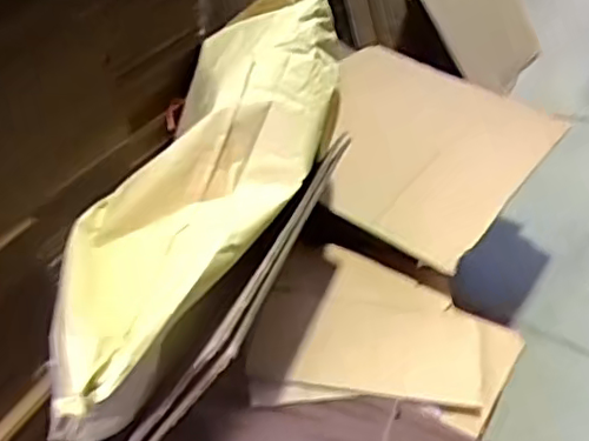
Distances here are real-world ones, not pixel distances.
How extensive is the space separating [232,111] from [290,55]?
0.383 ft

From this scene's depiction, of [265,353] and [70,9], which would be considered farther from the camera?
[265,353]

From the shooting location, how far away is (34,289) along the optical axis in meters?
0.94

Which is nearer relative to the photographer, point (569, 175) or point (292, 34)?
point (292, 34)

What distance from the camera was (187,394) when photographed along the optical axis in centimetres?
84.2

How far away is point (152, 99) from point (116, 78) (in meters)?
0.14

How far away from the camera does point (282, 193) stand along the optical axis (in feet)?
3.15

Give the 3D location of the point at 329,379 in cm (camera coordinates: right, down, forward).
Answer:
(5.2, 23.9, 107.3)

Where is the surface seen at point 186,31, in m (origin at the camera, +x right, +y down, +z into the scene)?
(-0.171, -0.301, 1.130)

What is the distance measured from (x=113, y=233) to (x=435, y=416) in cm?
50.0

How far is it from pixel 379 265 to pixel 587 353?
1.800ft

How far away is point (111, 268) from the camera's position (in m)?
0.92

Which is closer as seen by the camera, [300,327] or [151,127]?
[151,127]

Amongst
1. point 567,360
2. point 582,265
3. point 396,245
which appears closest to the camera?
point 396,245

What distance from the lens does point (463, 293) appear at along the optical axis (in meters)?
1.64

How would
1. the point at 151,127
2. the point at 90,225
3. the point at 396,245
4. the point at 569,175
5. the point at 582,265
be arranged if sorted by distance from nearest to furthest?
the point at 90,225, the point at 151,127, the point at 396,245, the point at 582,265, the point at 569,175

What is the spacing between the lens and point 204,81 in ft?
3.22

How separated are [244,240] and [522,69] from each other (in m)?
1.84

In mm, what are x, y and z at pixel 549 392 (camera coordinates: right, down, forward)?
(479, 323, 1339)

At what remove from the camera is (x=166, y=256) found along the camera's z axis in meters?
0.93

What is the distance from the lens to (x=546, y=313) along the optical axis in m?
1.46

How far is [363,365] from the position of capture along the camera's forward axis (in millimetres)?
1091

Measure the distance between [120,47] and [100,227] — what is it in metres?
0.33
